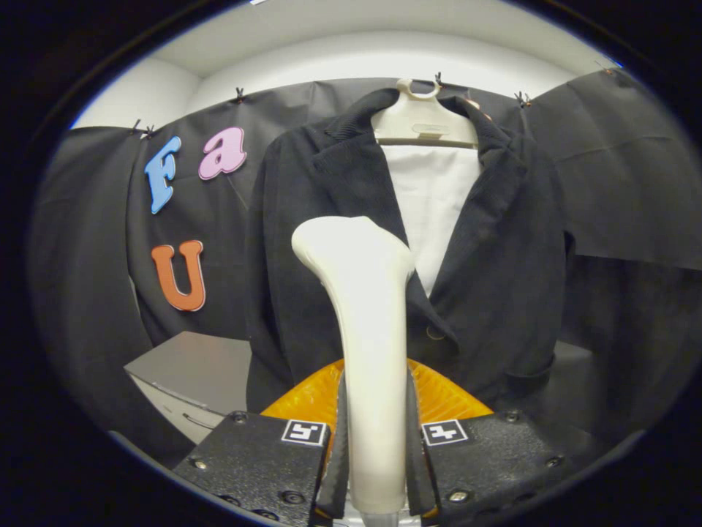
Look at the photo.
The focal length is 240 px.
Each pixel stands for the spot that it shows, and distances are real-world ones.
dist pixel (x=534, y=228) to pixel (x=209, y=240) ... 85.0 centimetres
3D dist pixel (x=305, y=292) to pixel (x=259, y=119) ... 78.8 centimetres
pixel (x=295, y=227) → pixel (x=300, y=200) length ... 3.3 centimetres
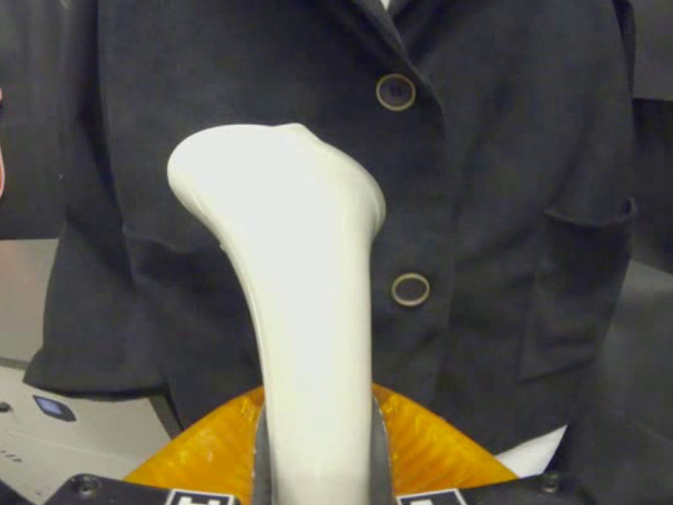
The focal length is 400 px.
dist pixel (x=527, y=52) to pixel (x=292, y=268) ... 21.3 centimetres
3D dist pixel (x=72, y=373) to pixel (x=107, y=3) ... 29.6 centimetres
pixel (x=292, y=402) → pixel (x=434, y=272) length ... 13.9 centimetres
